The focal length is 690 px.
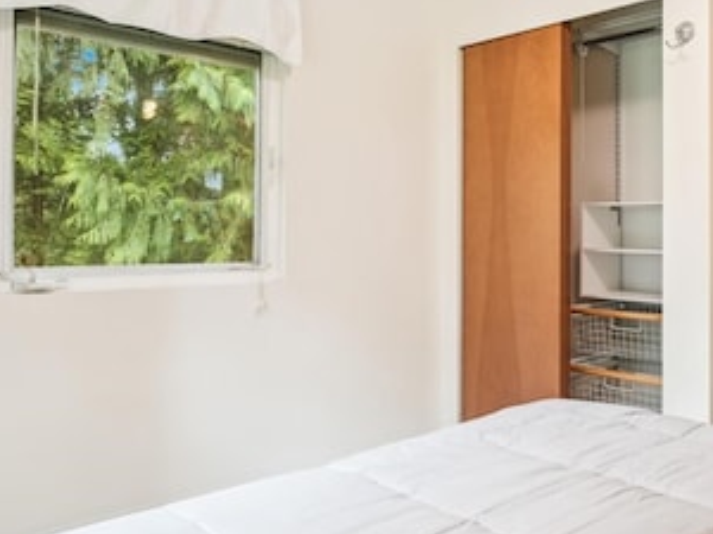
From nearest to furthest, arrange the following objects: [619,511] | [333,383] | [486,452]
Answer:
[619,511] < [486,452] < [333,383]

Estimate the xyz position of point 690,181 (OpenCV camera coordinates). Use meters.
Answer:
(1.19, -0.30, 2.26)

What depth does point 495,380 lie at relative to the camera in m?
3.04

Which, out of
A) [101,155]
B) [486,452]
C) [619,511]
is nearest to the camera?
[619,511]

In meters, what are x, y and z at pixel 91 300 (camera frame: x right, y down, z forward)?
(-0.80, 0.10, 2.32)

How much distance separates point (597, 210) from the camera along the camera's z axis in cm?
321

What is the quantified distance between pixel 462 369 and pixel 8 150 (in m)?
1.99

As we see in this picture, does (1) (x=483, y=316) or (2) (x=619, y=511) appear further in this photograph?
(1) (x=483, y=316)

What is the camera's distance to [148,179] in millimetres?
2485

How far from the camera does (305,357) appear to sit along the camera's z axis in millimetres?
2799

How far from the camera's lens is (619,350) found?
296cm

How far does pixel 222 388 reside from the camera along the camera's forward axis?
258 centimetres

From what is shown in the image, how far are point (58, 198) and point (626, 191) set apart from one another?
2455 mm

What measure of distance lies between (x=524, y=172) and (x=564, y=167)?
0.64ft

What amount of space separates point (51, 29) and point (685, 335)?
231 cm

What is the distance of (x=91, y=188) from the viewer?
2.38 meters

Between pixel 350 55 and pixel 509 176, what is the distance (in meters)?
0.86

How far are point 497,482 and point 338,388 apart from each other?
1577 mm

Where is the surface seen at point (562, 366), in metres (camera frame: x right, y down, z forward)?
(0.87, 0.42, 2.79)

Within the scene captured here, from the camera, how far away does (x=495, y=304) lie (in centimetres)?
303

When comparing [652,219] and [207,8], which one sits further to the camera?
[652,219]

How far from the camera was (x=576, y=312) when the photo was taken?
114 inches

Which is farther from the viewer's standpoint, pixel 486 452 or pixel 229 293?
pixel 229 293
